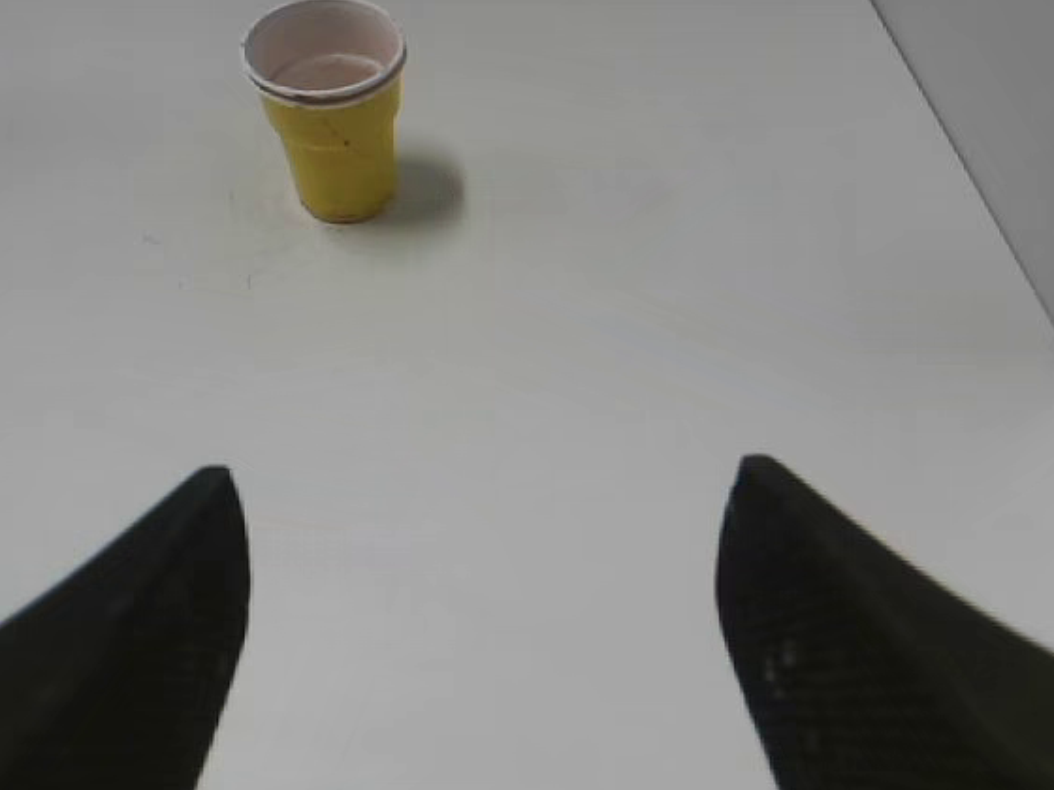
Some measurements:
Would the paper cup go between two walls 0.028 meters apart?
no
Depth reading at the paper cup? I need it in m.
0.381 meters
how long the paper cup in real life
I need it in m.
0.098 meters
